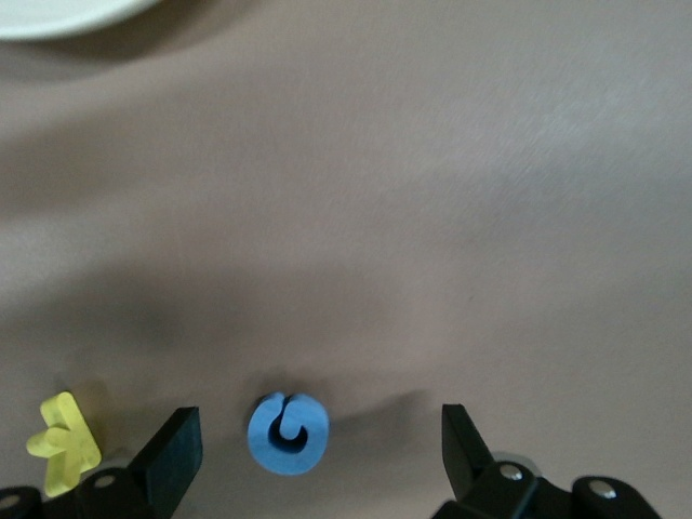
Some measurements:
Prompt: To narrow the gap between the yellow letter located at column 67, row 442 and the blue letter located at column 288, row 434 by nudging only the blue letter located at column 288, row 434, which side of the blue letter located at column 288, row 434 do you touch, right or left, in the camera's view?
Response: right

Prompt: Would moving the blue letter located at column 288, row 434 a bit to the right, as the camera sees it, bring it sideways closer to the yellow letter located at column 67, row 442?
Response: no

